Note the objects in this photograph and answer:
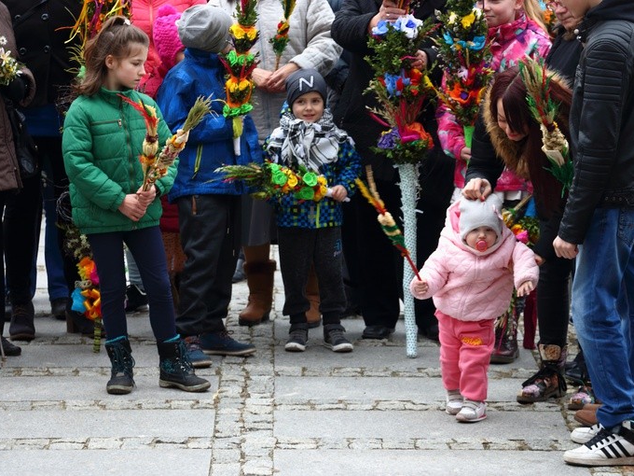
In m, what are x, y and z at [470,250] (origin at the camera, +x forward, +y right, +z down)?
(11.17, 0.74, 0.06)

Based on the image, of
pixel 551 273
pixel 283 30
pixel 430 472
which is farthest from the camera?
pixel 283 30

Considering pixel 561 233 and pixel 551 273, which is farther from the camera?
pixel 551 273

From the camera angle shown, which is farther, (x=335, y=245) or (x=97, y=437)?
(x=335, y=245)

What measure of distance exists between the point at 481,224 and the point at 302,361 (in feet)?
8.75

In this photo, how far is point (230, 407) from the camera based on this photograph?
11.5 m

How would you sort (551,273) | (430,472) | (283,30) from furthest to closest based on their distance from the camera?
(283,30), (551,273), (430,472)

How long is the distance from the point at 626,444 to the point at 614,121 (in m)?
1.46

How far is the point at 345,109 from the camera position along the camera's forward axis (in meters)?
14.2

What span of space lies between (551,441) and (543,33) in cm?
317

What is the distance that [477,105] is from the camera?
12.8m

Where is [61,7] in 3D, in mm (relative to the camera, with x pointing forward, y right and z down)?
(13953, -1532, -1376)

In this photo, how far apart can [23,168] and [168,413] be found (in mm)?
2729

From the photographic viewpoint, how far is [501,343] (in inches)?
519

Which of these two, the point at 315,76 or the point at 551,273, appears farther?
the point at 315,76

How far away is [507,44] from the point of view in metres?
13.1

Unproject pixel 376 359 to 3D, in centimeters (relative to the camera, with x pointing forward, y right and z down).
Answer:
(1345, 34, 70)

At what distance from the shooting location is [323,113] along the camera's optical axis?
45.1ft

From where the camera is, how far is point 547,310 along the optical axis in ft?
38.0

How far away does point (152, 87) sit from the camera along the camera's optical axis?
47.6 ft

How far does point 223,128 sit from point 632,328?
11.7 feet

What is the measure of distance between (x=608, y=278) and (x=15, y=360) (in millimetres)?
4688

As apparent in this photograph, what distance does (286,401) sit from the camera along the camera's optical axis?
1170 cm
